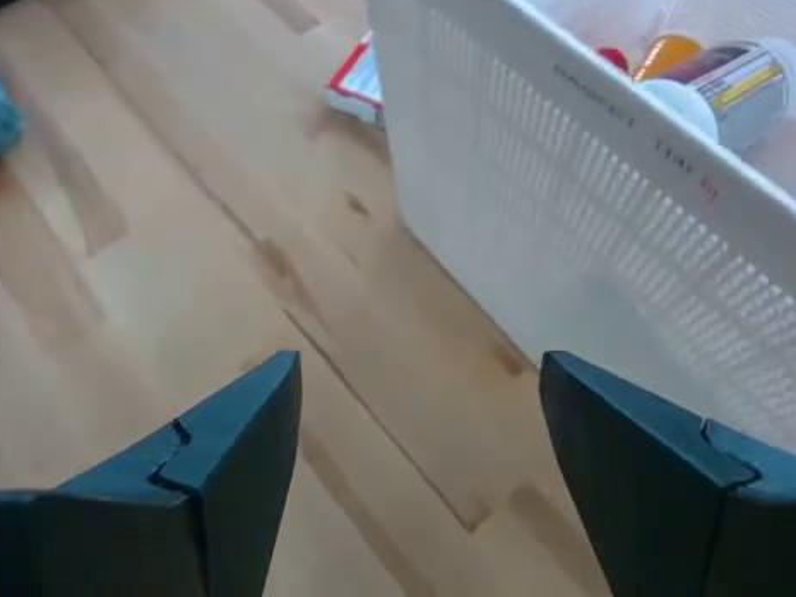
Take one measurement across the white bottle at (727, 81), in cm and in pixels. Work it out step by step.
True size ≈ 5.8 cm
Endpoints: (711, 48), (756, 140)
Apparent size = √((756 − 711)² + (140 − 48)²) = 102 px
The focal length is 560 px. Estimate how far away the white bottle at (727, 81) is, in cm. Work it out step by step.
Distance from the camera = focal length × true size ÷ apparent size = 560 × 5.8 ÷ 102 = 31.8 cm
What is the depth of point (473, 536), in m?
0.287
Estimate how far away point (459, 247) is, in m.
0.308
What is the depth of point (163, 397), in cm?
32.4
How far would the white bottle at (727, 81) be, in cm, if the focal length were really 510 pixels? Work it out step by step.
Distance from the camera = focal length × true size ÷ apparent size = 510 × 5.8 ÷ 102 = 29.0 cm
